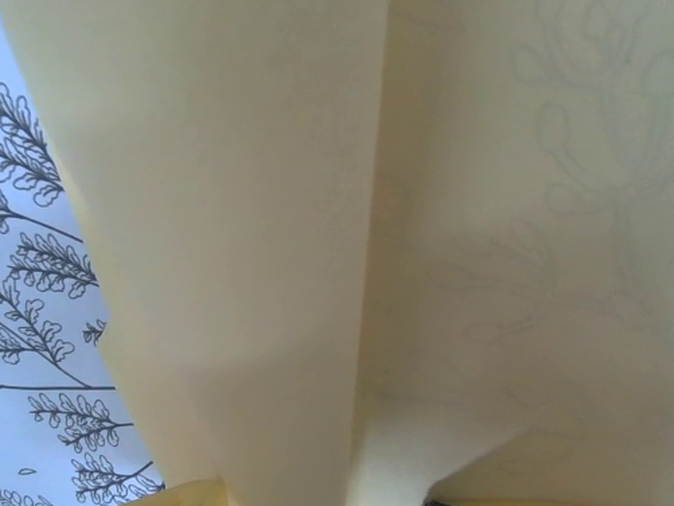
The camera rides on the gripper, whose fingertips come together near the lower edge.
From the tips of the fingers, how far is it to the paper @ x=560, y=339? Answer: 5 cm
